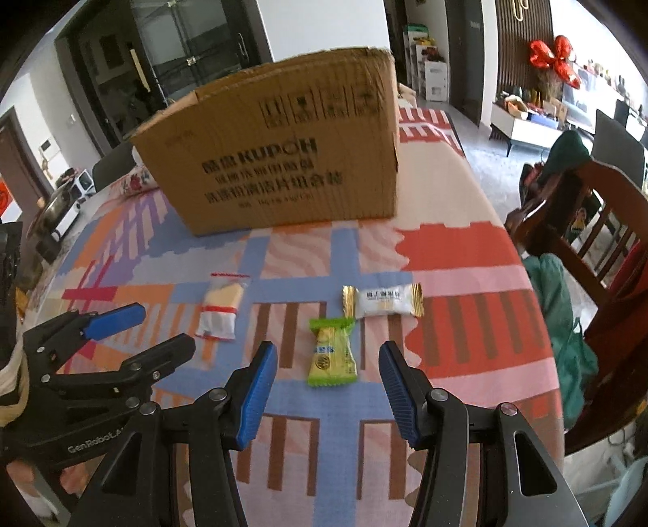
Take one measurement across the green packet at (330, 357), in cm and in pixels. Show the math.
Physical span: about 4.4 cm
Endpoints: (329, 319), (332, 386)
Apparent span = sqrt((332 - 329)^2 + (386 - 319)^2) = 67 px
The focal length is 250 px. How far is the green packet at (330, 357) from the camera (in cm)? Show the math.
Distance = focal length * physical span / apparent span = 250 * 4.4 / 67 = 16.4 cm
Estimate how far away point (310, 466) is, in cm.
12.1
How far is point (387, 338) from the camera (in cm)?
16.3
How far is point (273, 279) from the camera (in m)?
0.209
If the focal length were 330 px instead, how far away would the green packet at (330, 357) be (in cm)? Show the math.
Distance = focal length * physical span / apparent span = 330 * 4.4 / 67 = 21.7 cm
